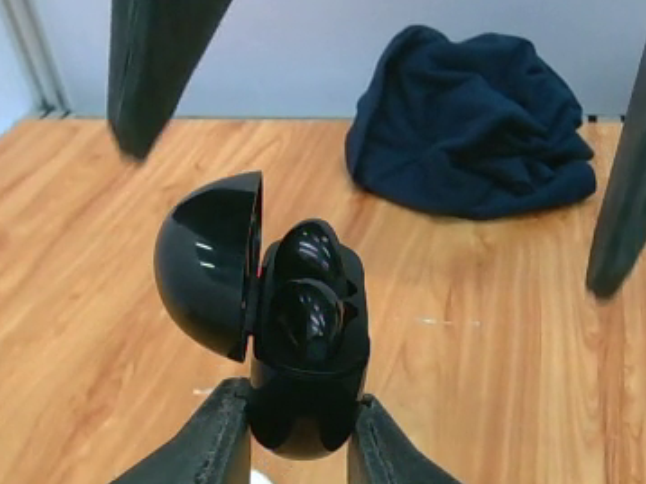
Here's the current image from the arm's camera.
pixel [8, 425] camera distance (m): 0.422
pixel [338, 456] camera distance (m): 0.374
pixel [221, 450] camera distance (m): 0.102
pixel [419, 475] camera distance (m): 0.093
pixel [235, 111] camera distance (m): 0.864
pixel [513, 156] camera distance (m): 0.552
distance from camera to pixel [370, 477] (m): 0.094
